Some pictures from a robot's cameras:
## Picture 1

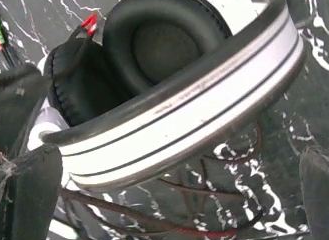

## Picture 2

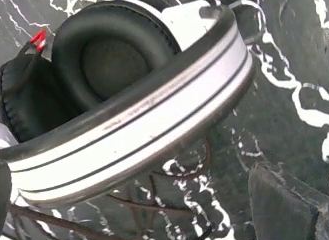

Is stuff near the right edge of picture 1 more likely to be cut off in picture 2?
no

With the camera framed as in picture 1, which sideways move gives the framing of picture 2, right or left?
right

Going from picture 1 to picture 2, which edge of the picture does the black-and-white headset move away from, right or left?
right

